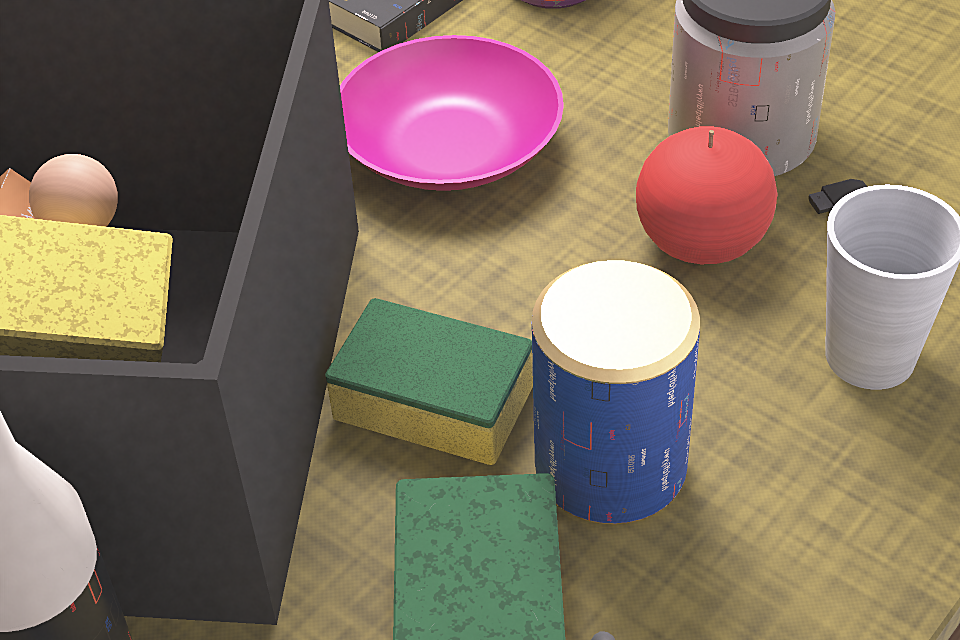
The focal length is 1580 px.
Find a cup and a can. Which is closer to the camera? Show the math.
Cup: at (879, 303), depth ≈ 74.6 cm
Can: at (614, 388), depth ≈ 67.3 cm
Comparison: 67.3 < 74.6
Closer: can
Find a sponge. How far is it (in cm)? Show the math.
Location: (431, 380)
Opposite edges: (338, 352), (523, 405)
Apparent span = √((523 - 338)² + (405 - 352)²) = 192 px
Actual span ≈ 9.6 cm
Distance from the camera = focal length · actual span / apparent span = 1580 · 9.6 / 192 = 79.0 cm
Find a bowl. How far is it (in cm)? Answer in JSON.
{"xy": [449, 111], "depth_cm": 95.9}
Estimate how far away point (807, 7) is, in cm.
83.6
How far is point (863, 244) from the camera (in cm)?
79.2
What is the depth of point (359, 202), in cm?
91.2
